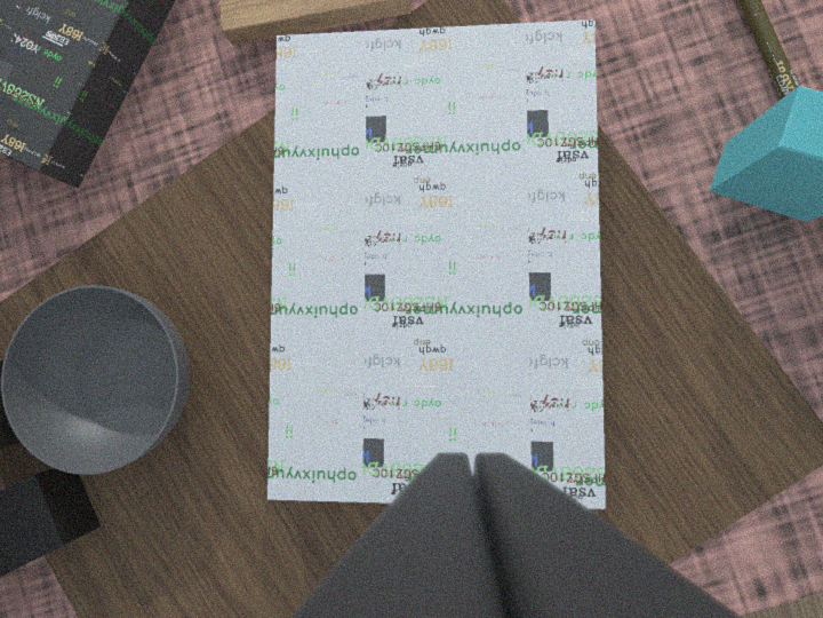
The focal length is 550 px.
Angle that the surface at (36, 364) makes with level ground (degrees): 67°
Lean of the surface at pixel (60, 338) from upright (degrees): 34°
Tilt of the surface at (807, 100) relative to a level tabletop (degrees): 0°
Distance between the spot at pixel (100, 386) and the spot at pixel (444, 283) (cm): 19.9 cm
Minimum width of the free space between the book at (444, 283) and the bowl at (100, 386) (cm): 4.4 cm
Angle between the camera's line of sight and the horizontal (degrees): 83°
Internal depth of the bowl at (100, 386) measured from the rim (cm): 3.1 cm
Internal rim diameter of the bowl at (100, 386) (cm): 9.0 cm
